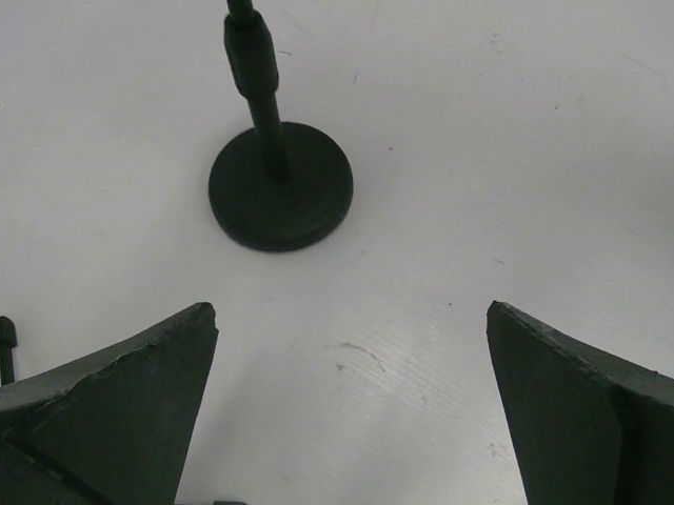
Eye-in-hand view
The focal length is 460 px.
<question>Give me the range from the camera to the surface at (27,401).
A. 1.1 inches
B. 2.8 inches
C. 1.7 inches
D. 0.7 inches</question>
<answer>B. 2.8 inches</answer>
<question>Depth estimate for the surface at (367,27), please.
A. 7.7 inches
B. 16.3 inches
C. 34.7 inches
D. 73.9 inches</question>
<answer>B. 16.3 inches</answer>
<question>Can you tell me which is farther away, the surface at (457,202) or the surface at (160,48)?
A. the surface at (457,202)
B. the surface at (160,48)</question>
<answer>B. the surface at (160,48)</answer>
<question>Estimate the camera's range to the surface at (258,114).
A. 10.2 inches
B. 18.1 inches
C. 32.1 inches
D. 5.7 inches</question>
<answer>A. 10.2 inches</answer>
<question>distance camera the surface at (351,216)
A. 50.3 inches
B. 13.9 inches
C. 95.7 inches
D. 26.5 inches</question>
<answer>B. 13.9 inches</answer>
<question>I want to know how far the surface at (524,45) is from the camera.
A. 5.3 inches
B. 9.1 inches
C. 15.8 inches</question>
<answer>C. 15.8 inches</answer>
<question>What's the spatial distance between the surface at (258,114) and the surface at (457,202)?
A. 6.8 inches
B. 10.2 inches</question>
<answer>A. 6.8 inches</answer>
